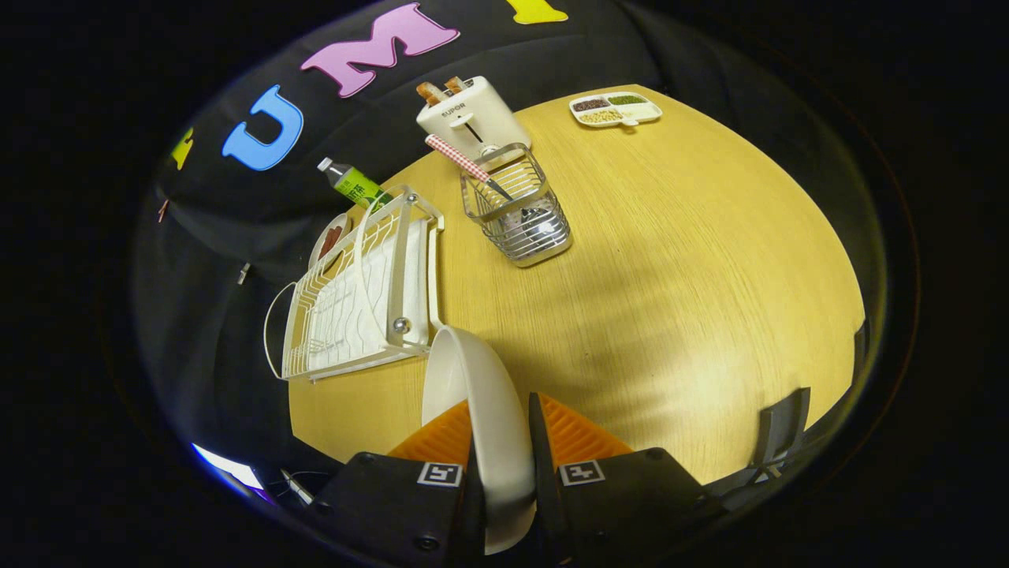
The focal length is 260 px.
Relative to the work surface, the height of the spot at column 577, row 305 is 0.0 cm.
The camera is 22.0 cm above the work surface.
